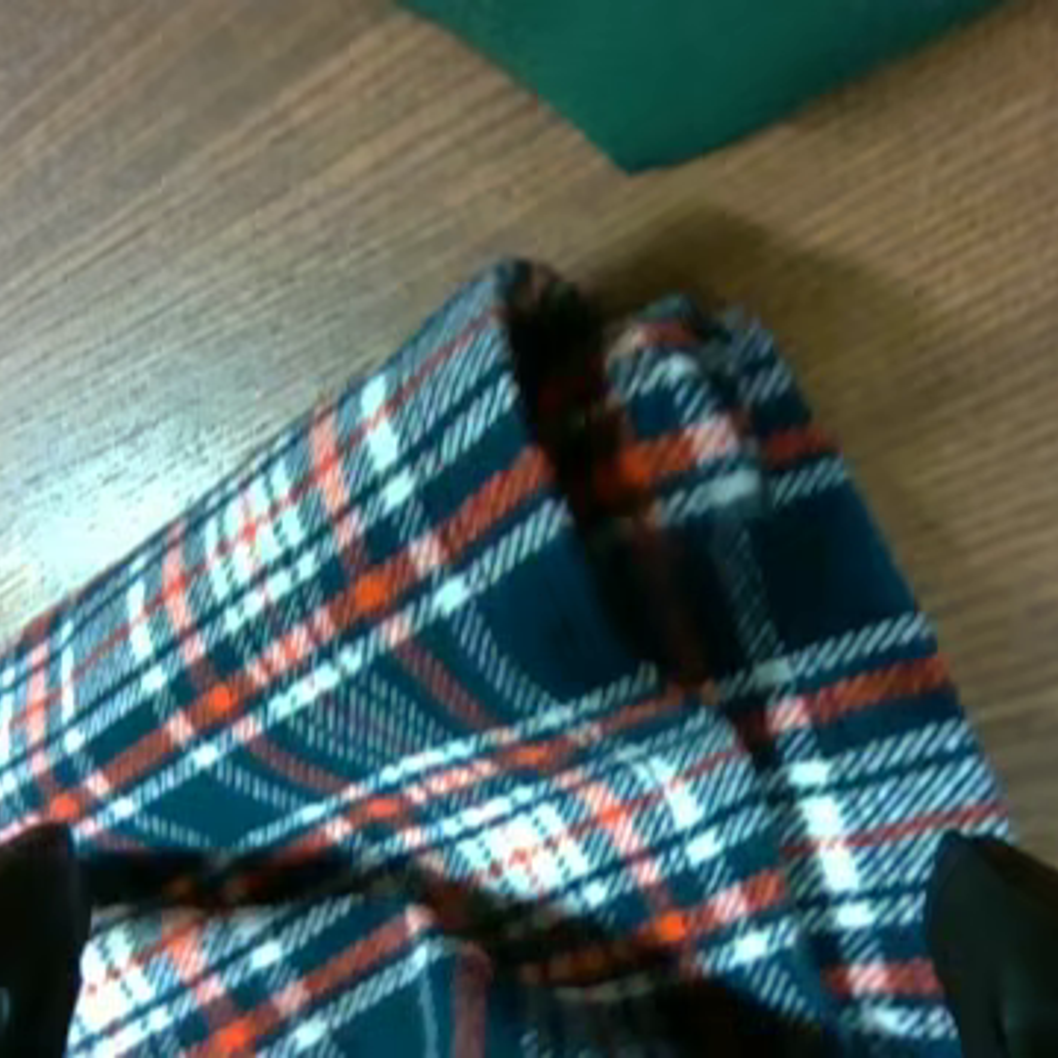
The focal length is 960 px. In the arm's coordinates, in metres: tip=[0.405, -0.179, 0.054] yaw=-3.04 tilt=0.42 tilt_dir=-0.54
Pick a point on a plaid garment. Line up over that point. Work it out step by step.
Plaid garment: pixel (501, 700)
Where the gripper would land: (613, 749)
Gap right in the image: about -0.013 m
Gap up in the image: about 0.006 m
Image right, in the arm's axes = (cos(yaw), sin(yaw)) = (cos(-3.04), sin(-3.04)) = (-0.995, -0.101)
Image up, in the arm's axes = (-sin(yaw), cos(yaw)) = (0.101, -0.995)
Move = gap right * image right + gap up * image up = -0.013 * (-0.995, -0.101) + 0.006 * (0.101, -0.995) = (0.014, -0.005) m
Target = tip + move = (0.405, -0.179) + (0.014, -0.005) = (0.419, -0.184) m
Length of the move = sqrt(0.014^2 + (-0.005)^2) = 0.015 m
Lined up to begin with (within 0.02 m)? 0.015 < 0.02, so yes
